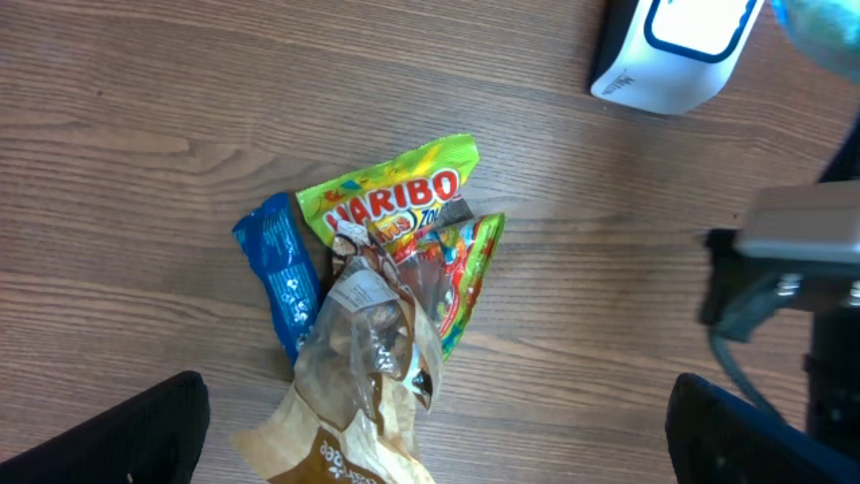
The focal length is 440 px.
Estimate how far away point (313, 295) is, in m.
0.32
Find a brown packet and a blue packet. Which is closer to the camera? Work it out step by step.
Brown packet: pixel (336, 437), depth ~ 27.1 cm
Blue packet: pixel (264, 230), depth ~ 30.2 cm
Depths: 27.1 < 30.2
Closer to the camera: brown packet
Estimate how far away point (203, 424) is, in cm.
9.0
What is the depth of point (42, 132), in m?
0.33
